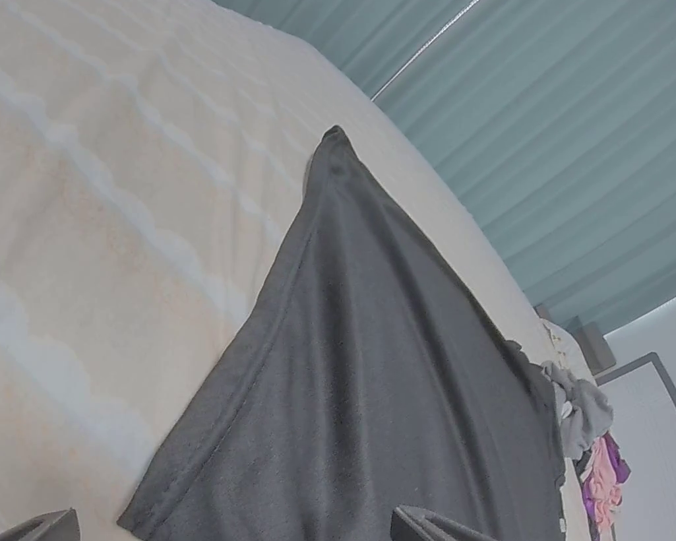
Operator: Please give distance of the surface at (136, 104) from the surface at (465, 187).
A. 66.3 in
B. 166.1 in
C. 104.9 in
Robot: A
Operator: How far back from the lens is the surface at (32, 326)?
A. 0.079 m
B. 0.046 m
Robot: A
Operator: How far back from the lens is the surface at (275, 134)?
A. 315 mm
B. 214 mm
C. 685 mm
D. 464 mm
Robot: A
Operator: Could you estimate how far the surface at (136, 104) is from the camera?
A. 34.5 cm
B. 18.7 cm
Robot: B
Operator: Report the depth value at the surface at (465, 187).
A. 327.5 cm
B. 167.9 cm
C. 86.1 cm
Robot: B
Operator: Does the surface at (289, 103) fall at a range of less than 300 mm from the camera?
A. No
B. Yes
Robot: A
